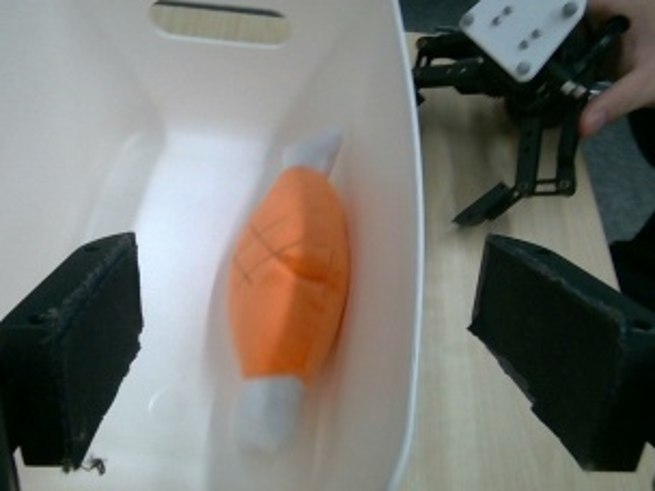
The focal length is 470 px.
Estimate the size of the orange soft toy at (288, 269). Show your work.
Actual size ≈ 16.7 cm
Endpoints: (288, 156), (288, 438)
Apparent size = 438 - 156 = 282 px
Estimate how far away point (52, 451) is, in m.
0.068
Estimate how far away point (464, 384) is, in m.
0.279
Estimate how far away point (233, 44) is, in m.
0.282
